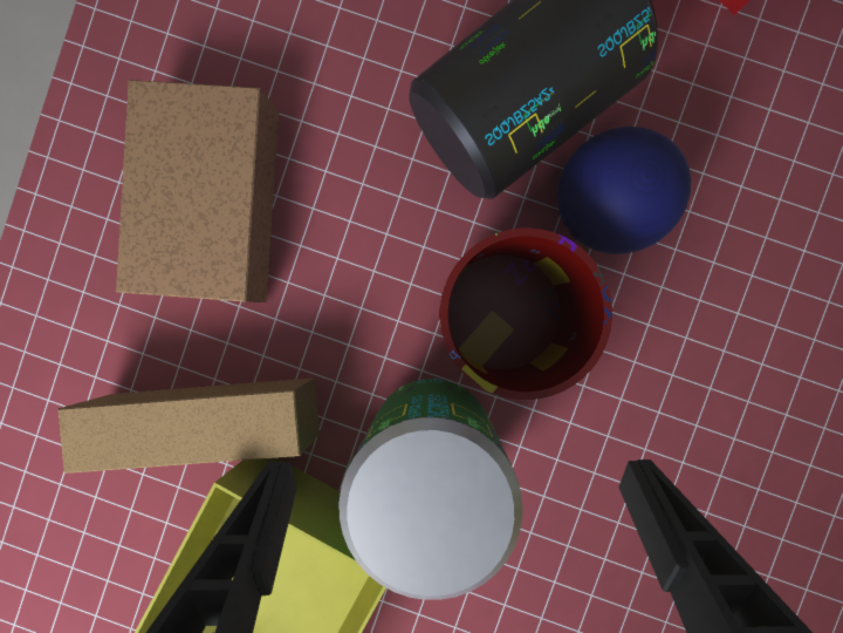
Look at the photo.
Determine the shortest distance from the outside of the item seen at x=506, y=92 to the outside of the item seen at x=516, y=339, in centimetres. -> 2.4 centimetres
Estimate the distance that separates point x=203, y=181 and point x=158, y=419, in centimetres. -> 13.3 centimetres
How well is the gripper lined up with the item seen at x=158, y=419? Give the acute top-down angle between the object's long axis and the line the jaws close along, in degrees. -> 5 degrees
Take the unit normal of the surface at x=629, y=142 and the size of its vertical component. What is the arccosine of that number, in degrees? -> 35 degrees
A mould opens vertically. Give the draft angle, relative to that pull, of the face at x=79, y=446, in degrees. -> 90 degrees
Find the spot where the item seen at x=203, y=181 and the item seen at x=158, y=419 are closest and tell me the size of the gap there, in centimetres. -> 5.0 centimetres
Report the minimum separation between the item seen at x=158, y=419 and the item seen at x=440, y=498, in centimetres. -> 3.4 centimetres
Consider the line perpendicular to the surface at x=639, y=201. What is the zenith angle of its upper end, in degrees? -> 22 degrees
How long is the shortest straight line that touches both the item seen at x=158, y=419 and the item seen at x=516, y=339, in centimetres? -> 8.5 centimetres
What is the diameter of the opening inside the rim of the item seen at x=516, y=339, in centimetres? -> 7.1 centimetres
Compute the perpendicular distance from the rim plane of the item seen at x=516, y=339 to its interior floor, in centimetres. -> 7.4 centimetres
